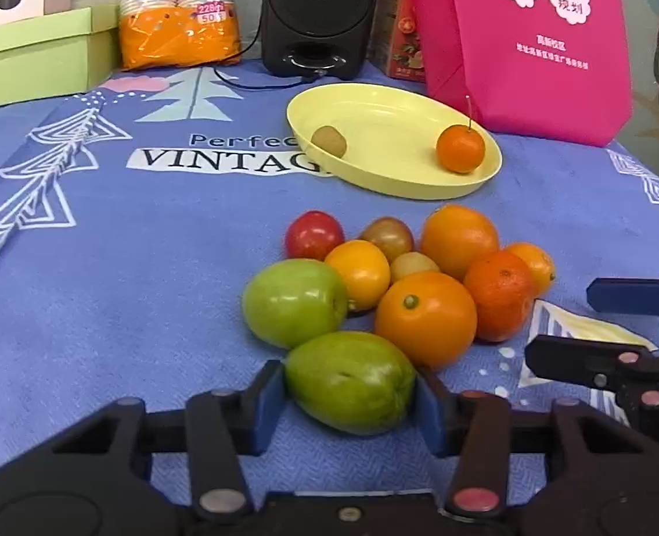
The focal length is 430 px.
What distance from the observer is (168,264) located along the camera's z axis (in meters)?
0.215

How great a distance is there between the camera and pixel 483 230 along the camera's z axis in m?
0.213

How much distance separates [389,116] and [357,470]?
348mm

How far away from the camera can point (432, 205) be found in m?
0.296

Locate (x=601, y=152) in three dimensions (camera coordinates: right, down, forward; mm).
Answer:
(341, -147, 452)

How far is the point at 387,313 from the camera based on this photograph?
0.166 m

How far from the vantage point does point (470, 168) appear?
328mm

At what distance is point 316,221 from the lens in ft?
0.719

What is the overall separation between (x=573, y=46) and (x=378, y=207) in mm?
384

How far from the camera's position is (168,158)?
0.296 metres

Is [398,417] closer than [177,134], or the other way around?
[398,417]

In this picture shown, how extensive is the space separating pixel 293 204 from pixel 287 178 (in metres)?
0.033

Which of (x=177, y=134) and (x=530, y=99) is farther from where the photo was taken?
(x=530, y=99)

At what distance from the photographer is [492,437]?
7.8cm

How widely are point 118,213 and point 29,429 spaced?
149 mm

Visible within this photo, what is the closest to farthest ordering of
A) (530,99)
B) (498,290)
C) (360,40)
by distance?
(498,290) < (530,99) < (360,40)

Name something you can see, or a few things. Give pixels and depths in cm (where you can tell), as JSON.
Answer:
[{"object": "green apple", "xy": [295, 302], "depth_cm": 16.5}, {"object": "kiwi", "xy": [329, 140], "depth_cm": 30.2}, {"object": "small tangerine", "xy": [460, 149], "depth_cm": 32.1}, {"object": "green fruit", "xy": [350, 381], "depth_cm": 13.2}, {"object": "yellow plate", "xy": [390, 177]}, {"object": "pink bag", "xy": [518, 2], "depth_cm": 39.2}]

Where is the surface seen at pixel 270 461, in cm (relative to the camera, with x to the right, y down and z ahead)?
(-2.1, 6.8, 14.1)
